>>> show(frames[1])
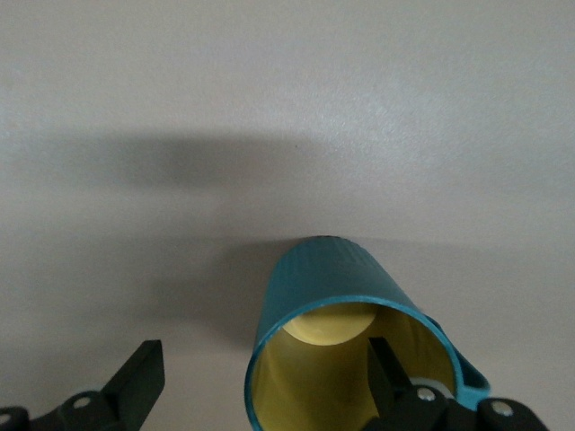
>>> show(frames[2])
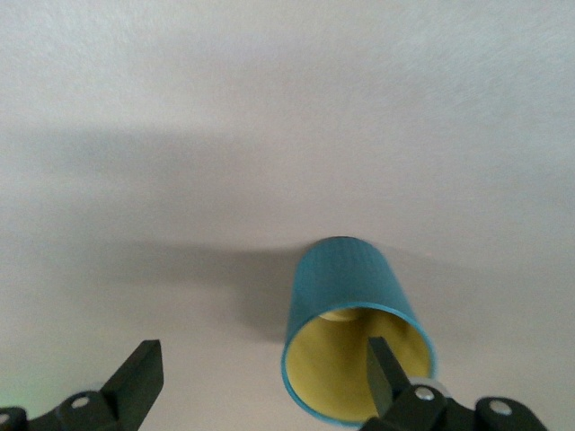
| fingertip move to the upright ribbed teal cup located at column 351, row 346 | Right: 5 cm, down: 4 cm and forward: 7 cm |
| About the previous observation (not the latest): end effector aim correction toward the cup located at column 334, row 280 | Right: 3 cm and up: 4 cm |
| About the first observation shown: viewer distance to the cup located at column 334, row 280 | 14 cm |
